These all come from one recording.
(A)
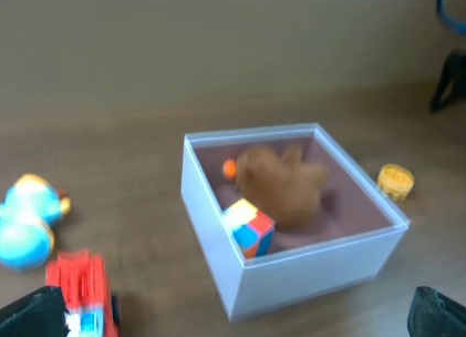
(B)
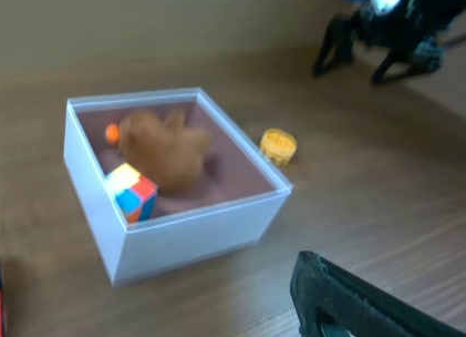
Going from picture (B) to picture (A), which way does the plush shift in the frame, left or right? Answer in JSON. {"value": "right"}
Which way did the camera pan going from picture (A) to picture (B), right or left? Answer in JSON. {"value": "right"}
